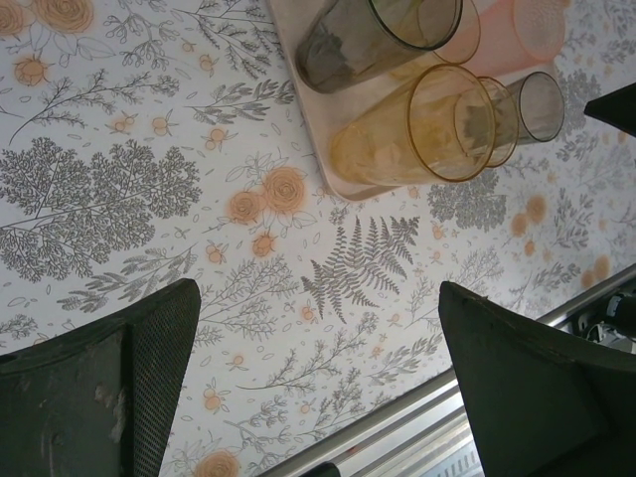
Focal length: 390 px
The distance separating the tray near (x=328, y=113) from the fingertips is 10.8 inches.
